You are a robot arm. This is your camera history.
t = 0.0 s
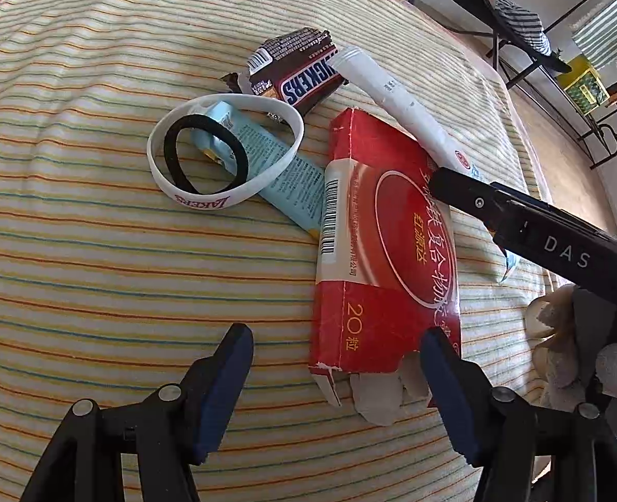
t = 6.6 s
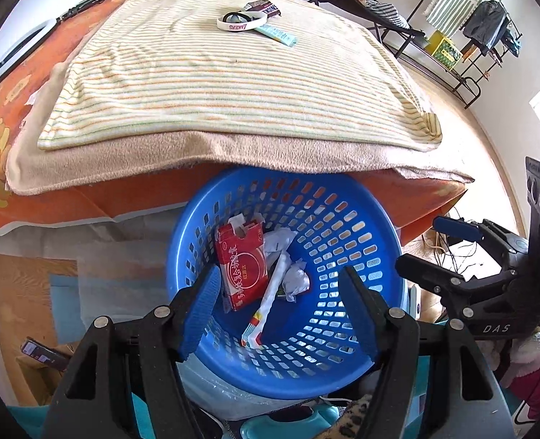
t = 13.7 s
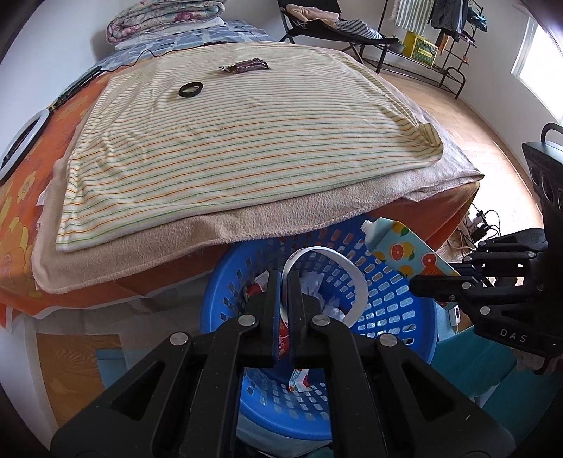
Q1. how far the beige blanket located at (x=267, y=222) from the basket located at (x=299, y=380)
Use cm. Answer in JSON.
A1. {"value_cm": 27.2}

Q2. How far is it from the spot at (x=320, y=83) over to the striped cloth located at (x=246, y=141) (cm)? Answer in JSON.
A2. {"value_cm": 21.0}

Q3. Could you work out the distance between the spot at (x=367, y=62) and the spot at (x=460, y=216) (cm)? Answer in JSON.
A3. {"value_cm": 184.3}

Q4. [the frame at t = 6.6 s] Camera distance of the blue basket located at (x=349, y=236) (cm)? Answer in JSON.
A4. {"value_cm": 30.1}

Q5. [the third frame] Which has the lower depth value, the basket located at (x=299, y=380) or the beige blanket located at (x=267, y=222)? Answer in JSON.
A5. {"value": "beige blanket"}

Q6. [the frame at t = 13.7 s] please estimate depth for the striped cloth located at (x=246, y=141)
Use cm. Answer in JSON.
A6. {"value_cm": 20.5}

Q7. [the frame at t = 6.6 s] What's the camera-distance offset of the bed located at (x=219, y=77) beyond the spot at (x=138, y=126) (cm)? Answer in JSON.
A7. {"value_cm": 4.4}

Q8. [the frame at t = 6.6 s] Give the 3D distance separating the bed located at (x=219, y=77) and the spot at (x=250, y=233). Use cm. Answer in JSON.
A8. {"value_cm": 21.2}

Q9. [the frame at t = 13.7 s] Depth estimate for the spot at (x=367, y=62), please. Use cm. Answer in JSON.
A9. {"value_cm": 145.1}

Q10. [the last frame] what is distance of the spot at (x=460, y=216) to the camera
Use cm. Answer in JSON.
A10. {"value_cm": 35.1}

